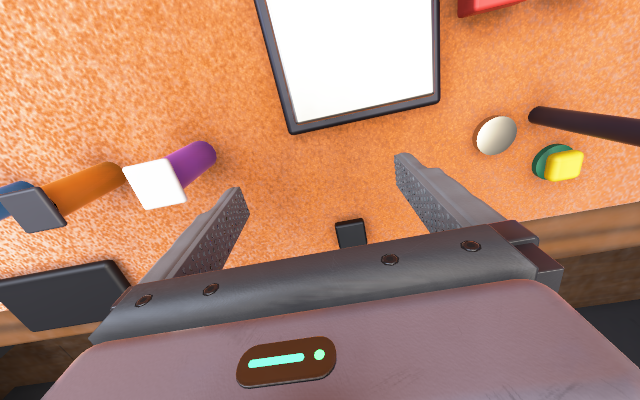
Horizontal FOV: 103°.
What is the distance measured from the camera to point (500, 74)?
0.223 m

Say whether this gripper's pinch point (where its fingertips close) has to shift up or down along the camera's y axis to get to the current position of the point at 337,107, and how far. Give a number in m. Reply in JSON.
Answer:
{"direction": "up", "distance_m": 0.067}

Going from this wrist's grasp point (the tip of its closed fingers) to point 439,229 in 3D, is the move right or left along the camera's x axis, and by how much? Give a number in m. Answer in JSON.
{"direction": "right", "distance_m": 0.055}

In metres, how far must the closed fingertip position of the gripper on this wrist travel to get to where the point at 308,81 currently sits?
0.087

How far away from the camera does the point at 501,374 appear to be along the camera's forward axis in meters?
0.039

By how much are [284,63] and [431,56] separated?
114 mm

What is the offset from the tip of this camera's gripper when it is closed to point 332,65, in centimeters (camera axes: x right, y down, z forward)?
(1.1, -9.5, 1.4)

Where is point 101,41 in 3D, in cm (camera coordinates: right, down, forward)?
(-18.2, -13.2, 21.3)

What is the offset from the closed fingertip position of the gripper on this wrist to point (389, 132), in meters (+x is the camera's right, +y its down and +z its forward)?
(0.068, -0.055, 0.059)

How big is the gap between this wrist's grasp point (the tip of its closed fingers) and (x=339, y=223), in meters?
0.105

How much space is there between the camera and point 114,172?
25.1 cm

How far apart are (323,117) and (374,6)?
85mm

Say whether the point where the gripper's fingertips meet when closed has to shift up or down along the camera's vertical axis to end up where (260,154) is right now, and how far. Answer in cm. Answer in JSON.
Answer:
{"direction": "up", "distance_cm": 3.5}

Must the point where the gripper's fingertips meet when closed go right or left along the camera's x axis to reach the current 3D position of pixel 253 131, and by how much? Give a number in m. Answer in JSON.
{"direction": "left", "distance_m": 0.062}

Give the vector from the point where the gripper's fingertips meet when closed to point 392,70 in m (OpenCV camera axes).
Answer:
(0.058, -0.092, 0.016)

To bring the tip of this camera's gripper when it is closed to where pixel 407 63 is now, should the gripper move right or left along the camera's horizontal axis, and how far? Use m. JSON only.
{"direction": "right", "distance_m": 0.070}

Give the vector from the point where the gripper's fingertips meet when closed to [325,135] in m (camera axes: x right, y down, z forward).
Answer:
(0.007, -0.052, 0.061)

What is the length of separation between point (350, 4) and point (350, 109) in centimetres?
7.1

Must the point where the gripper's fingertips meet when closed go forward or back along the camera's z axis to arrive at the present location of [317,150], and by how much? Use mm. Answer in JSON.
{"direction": "forward", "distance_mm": 67}

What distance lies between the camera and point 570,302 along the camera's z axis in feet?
4.414
